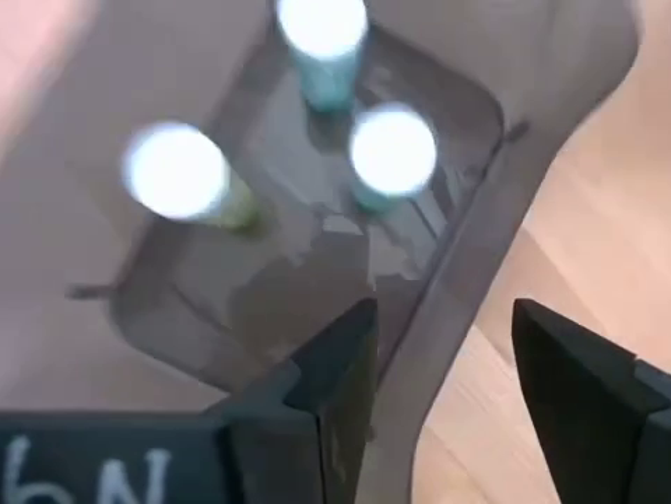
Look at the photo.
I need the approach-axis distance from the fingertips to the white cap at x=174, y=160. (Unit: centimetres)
4

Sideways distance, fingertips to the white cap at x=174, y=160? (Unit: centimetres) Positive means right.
-8

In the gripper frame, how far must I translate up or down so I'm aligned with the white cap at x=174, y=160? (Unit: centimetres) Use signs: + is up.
3

